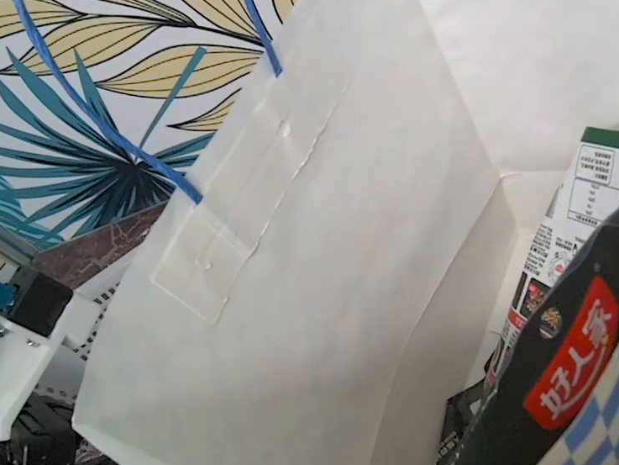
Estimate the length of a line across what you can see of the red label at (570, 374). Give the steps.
True span ≈ 4.3 cm
Endpoints: (541, 427), (614, 296)
Apparent span = √((614 - 541)² + (427 - 296)²) = 150 px
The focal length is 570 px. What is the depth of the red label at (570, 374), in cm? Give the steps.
Distance = focal length × true span / apparent span = 570 × 4.3 / 150 = 16.3 cm
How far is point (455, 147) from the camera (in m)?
0.399
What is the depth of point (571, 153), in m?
0.395
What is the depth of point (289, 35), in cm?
28.7
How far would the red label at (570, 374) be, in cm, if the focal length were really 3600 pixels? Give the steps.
Distance = focal length × true span / apparent span = 3600 × 4.3 / 150 = 103.2 cm
